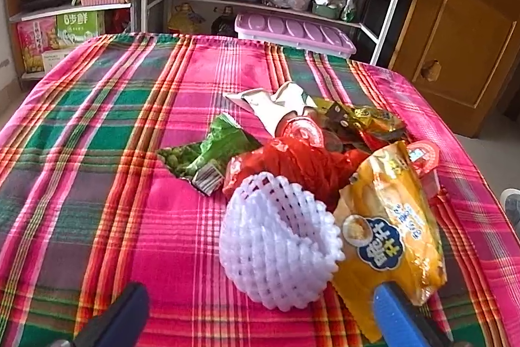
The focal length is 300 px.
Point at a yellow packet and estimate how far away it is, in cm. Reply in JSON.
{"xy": [387, 225], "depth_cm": 19.1}
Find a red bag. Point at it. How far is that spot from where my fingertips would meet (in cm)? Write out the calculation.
Where the fingertips would meet: pixel (259, 279), depth ≈ 13.1 cm
Red bag: pixel (319, 170), depth ≈ 19.8 cm
Forward = object depth - fingertip depth = 19.8 - 13.1 = 6.7 cm
Right of the fingertips ≈ 4.0 cm
Down from the fingertips ≈ -5.5 cm
Total distance = sqrt(forward^2 + right^2 + down^2) = sqrt(6.7^2 + 4.0^2 + (-5.5)^2) = 9.5 cm
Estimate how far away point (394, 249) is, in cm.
18.3
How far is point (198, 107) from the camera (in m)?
0.300
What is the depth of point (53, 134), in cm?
24.1
